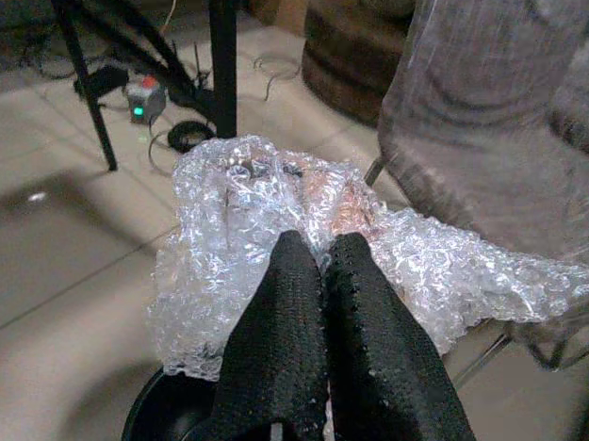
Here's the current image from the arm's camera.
| pixel <317, 370> z-depth | 5.7 cm. |
| pixel <494, 296> depth (from camera) | 11.9 cm. |
| extra depth of pixel <450, 54> over pixel <154, 404> | 13.2 cm. |
| pixel <405, 53> depth estimate | 65.3 cm. |
| pixel <516, 9> or pixel <149, 141> farther away | Pixel <149, 141>. |
